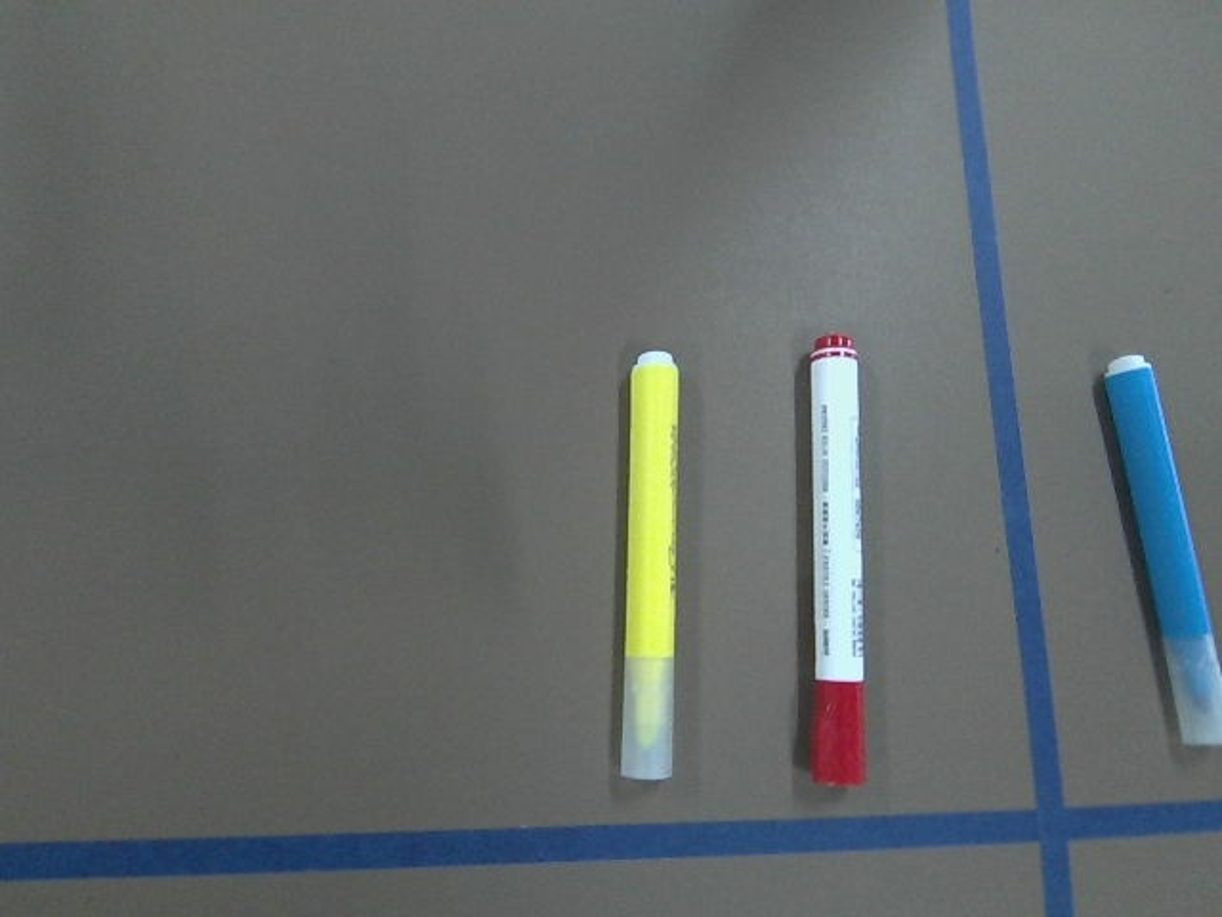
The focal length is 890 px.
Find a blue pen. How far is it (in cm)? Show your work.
Position in the image: (1165, 543)
Edges: (1126, 355), (1209, 746)
Apparent size = sqrt((1209 - 1126)^2 + (746 - 355)^2) = 400 px
Physical size ≈ 13.7 cm
Distance = focal length * physical size / apparent size = 890 * 13.7 / 400 = 30.5 cm
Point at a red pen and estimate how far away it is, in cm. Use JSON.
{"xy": [841, 558], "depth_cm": 28.3}
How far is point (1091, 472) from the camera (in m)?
0.32
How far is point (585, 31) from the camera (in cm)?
32.6
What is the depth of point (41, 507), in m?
0.27
